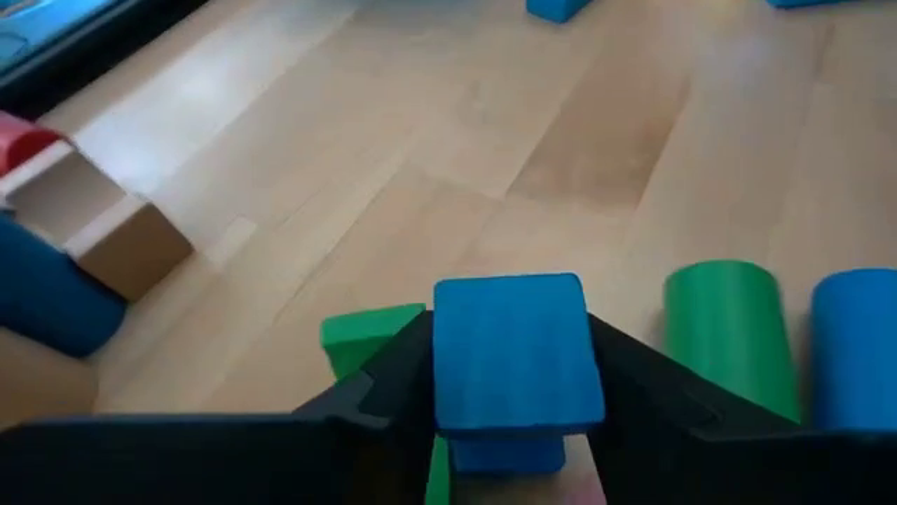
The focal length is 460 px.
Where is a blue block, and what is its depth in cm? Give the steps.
Position in the image: (515, 369)
Endpoints: (433, 361), (593, 353)
Size in the image = sqrt((593 - 433)^2 + (361 - 353)^2) = 160 px
Physical size: about 2.9 cm
Distance from the camera = focal length * physical size / size in the image = 460 * 2.9 / 160 = 8.3 cm
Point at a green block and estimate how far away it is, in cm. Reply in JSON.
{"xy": [356, 331], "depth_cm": 12.2}
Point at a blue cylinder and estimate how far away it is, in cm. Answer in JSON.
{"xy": [855, 296], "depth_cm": 12.1}
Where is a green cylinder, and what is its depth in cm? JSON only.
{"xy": [726, 334], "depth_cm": 11.4}
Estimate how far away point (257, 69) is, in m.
0.242
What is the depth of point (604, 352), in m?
0.083
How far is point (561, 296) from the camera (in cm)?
8.9
